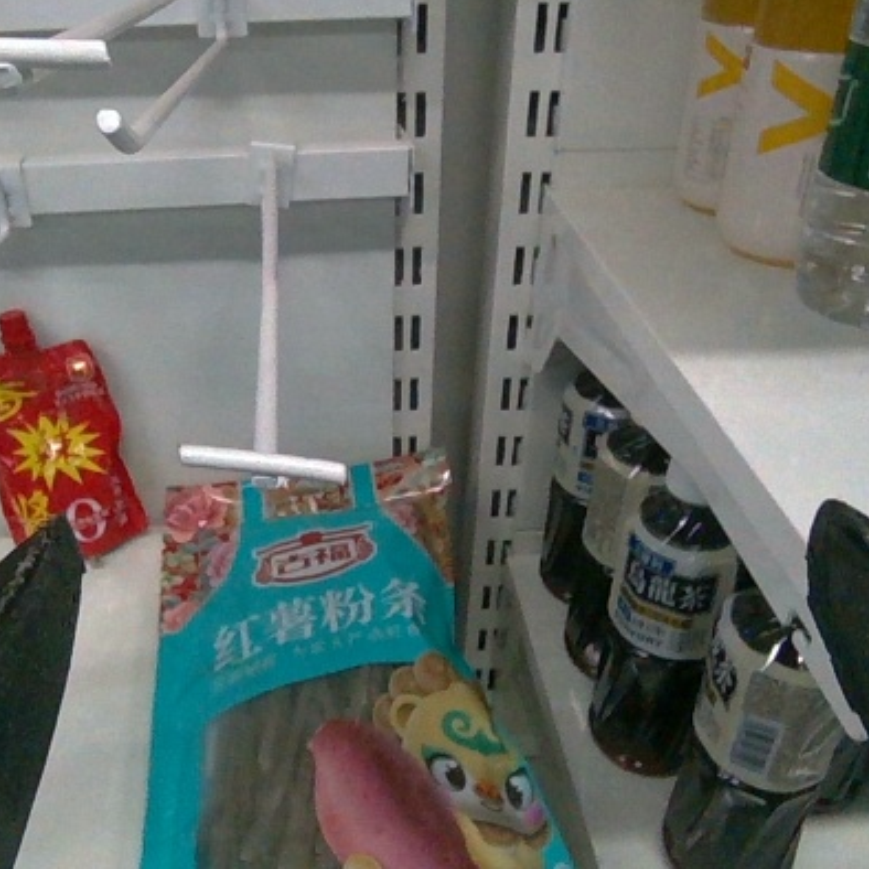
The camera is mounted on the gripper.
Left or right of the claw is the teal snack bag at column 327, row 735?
Left
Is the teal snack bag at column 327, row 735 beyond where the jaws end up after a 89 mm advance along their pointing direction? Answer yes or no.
Yes
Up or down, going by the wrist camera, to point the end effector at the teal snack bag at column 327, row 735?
Down
